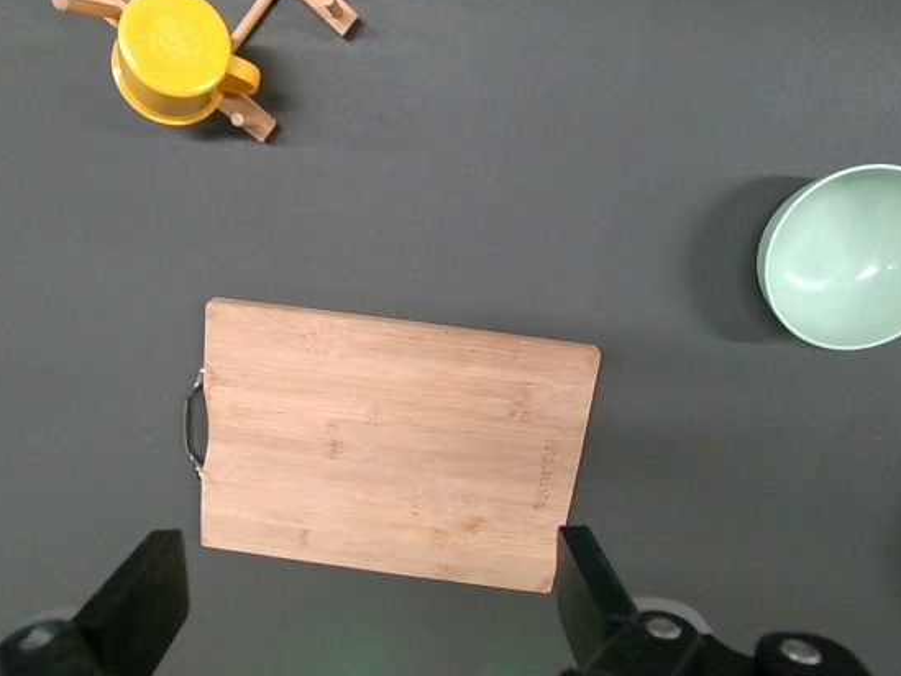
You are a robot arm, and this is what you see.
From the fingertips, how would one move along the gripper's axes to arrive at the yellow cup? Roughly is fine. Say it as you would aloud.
fourteen centimetres to the left, then twenty-one centimetres up, then twenty-five centimetres forward

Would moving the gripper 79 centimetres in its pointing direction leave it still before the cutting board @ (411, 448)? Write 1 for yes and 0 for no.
0

